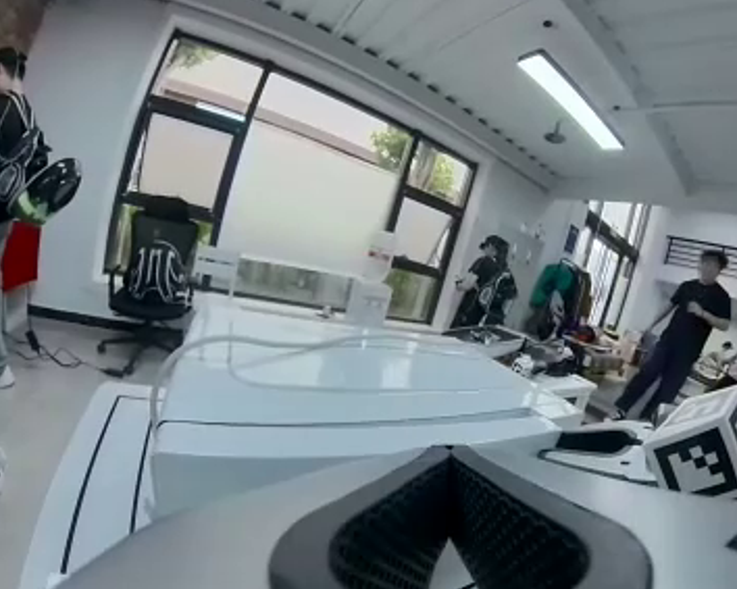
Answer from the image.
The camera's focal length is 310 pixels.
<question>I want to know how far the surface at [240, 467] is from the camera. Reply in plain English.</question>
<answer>0.19 m, roughly.</answer>
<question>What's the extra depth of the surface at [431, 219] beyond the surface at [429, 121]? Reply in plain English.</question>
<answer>The surface at [431, 219] sits 0.67 m further back.</answer>
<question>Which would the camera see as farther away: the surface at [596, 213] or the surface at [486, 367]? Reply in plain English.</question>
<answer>The surface at [596, 213], by depth.</answer>
